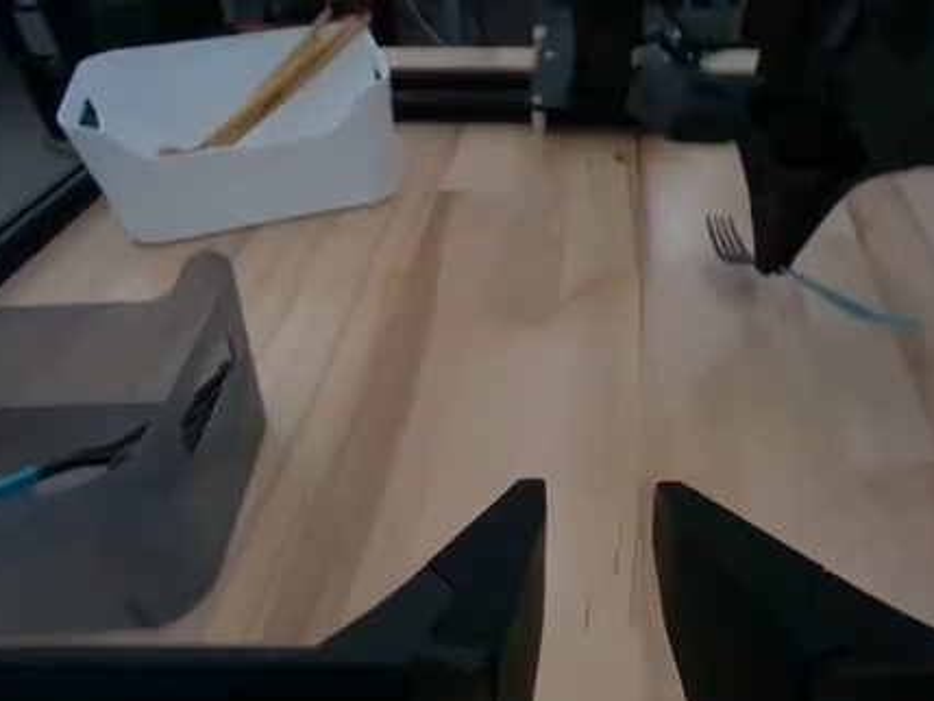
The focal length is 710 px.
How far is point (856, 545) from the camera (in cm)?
27.9
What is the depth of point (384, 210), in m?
0.481
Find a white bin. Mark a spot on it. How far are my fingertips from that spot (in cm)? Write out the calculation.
Where the fingertips would meet: pixel (611, 521), depth ≈ 11.0 cm
White bin: pixel (312, 164), depth ≈ 44.9 cm
Ahead = object depth − fingertip depth = 44.9 − 11.0 = 33.9 cm
Right of the fingertips ≈ -16.0 cm
Down from the fingertips ≈ -16.9 cm
Total distance = √(ahead² + right² + down²) = √(33.9² + (-16.0)² + (-16.9)²) = 41.1 cm
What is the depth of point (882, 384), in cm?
34.5
